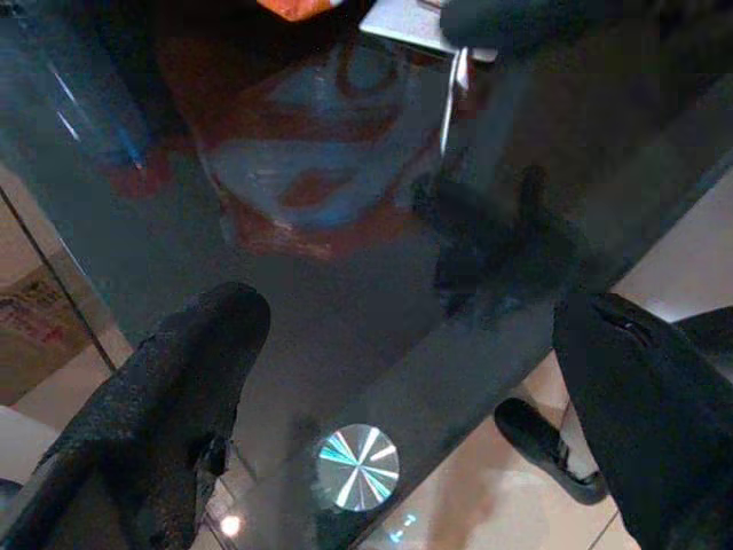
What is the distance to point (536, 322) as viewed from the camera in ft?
0.625

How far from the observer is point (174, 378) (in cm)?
6.5

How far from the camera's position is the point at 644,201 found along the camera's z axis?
0.216 meters

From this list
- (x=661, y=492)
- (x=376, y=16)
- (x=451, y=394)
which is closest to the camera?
(x=661, y=492)

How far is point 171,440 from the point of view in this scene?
63 mm

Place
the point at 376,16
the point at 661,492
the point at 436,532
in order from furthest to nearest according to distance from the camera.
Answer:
the point at 436,532, the point at 376,16, the point at 661,492

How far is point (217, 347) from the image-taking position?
0.255 ft

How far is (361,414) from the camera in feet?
0.558

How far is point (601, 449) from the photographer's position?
82 mm

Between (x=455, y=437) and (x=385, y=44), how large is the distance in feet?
0.742

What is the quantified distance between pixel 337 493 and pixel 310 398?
35mm

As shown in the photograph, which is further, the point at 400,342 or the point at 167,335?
the point at 400,342

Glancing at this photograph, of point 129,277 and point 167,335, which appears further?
point 129,277

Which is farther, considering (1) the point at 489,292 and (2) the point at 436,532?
(2) the point at 436,532

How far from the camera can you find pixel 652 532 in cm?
6.9

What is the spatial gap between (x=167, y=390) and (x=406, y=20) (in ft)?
0.940

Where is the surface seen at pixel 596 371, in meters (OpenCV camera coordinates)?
(0.040, 0.017, 0.083)

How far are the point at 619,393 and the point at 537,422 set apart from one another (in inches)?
29.20

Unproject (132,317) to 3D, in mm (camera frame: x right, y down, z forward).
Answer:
(-103, 18, 201)

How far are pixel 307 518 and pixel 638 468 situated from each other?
0.115 metres

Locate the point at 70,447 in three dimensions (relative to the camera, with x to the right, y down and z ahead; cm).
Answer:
(-3.6, 2.1, 5.6)

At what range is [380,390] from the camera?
0.576 feet

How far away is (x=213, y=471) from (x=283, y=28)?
286 mm
